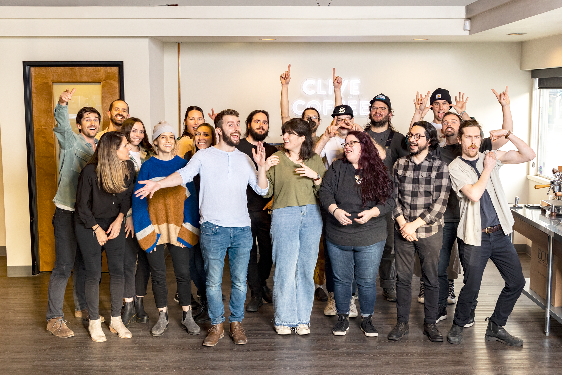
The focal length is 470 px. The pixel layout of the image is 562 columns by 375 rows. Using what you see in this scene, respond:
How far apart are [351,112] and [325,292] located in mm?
1865

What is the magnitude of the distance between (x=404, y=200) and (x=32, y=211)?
4.20m

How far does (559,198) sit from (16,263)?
5864 millimetres

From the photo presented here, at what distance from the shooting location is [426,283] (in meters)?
3.71

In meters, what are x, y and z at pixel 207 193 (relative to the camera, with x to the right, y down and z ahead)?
(-0.55, 0.04, 3.52)

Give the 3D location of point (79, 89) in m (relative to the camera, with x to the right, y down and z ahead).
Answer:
(-2.28, -1.11, 5.32)

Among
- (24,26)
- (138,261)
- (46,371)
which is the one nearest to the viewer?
(46,371)

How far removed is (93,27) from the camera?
5.19m

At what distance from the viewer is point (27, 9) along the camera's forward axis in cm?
507

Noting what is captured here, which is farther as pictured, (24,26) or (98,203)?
(24,26)

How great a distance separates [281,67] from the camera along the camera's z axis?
6.20 m

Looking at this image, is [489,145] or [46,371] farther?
[489,145]

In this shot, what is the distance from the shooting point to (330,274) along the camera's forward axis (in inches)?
162

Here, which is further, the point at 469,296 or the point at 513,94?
the point at 513,94

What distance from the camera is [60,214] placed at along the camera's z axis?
3.79 m

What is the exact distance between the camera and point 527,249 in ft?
20.6

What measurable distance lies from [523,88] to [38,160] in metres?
6.04

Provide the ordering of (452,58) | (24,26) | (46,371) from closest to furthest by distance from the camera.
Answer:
(46,371) → (24,26) → (452,58)

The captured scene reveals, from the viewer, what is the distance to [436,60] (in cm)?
613

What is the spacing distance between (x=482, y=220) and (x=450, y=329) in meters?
0.97

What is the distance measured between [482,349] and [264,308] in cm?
190

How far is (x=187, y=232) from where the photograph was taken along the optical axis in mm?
3738

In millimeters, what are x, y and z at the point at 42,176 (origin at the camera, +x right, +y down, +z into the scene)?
(-2726, -125, 5352)
